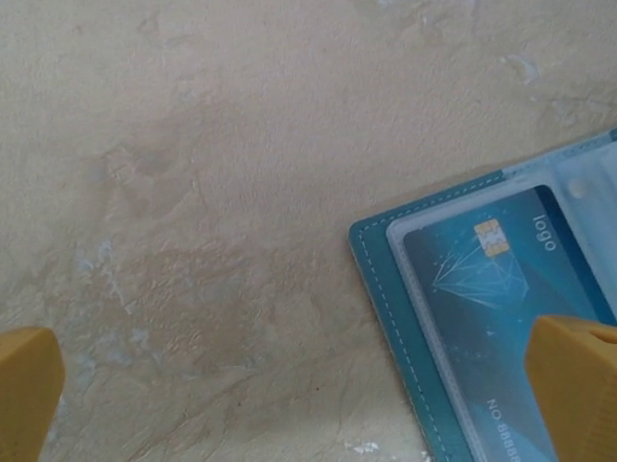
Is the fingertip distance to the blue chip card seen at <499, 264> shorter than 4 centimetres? No
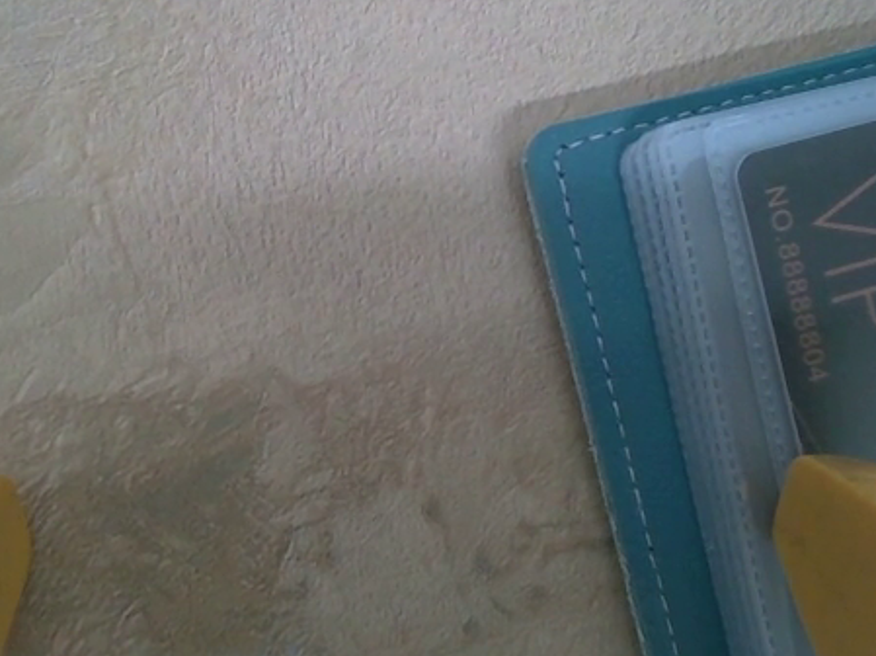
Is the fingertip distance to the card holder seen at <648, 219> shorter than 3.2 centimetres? No
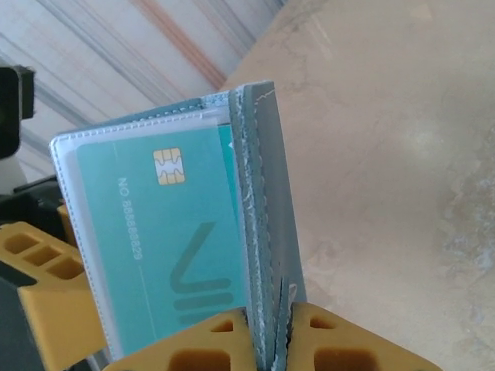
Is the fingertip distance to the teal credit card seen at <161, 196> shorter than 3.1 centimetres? No
